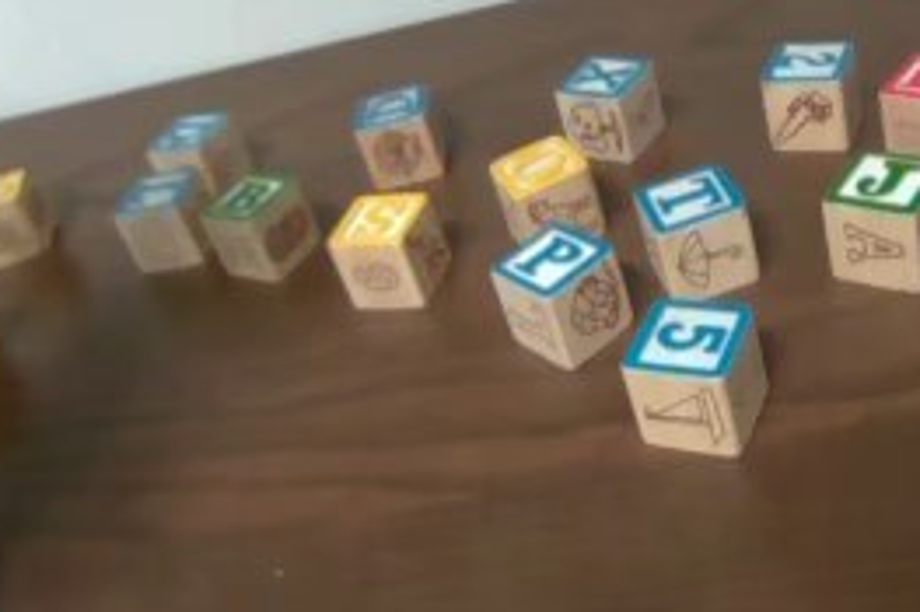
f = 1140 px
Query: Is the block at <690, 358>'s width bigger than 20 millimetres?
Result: yes
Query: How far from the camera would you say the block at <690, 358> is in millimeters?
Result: 303 millimetres
